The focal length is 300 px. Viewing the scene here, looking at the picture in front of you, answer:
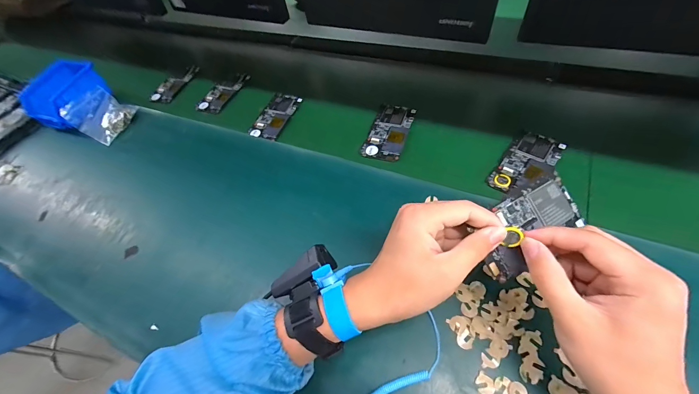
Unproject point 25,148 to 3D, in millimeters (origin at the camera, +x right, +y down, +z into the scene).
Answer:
(-675, -100, 620)

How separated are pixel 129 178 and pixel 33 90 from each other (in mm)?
308

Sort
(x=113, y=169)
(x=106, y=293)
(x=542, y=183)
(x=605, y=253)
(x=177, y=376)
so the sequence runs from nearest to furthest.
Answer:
(x=605, y=253), (x=177, y=376), (x=542, y=183), (x=106, y=293), (x=113, y=169)

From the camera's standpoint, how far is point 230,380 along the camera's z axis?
246 millimetres

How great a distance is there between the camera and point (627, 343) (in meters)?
0.193

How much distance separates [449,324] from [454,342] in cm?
1.8

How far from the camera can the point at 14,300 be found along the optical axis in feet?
2.239

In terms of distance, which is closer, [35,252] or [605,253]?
[605,253]

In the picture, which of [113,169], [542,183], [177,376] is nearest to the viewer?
[177,376]

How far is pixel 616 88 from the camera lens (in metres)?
0.566

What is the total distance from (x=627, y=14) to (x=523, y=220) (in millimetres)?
372

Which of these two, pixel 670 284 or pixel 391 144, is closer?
pixel 670 284

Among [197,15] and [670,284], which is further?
[197,15]

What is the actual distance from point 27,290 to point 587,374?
40.94 inches

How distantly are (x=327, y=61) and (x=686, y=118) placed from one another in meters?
0.726

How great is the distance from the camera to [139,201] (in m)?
0.498

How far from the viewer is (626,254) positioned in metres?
0.210

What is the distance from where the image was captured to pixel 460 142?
1.568ft

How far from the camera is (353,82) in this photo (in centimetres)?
73.6

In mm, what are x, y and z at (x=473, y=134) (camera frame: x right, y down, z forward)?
(202, -102, 486)

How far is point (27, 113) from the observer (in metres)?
0.631

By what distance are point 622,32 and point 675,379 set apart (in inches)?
18.28

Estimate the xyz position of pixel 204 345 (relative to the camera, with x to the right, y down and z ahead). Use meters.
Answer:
(-0.132, 0.135, 0.270)
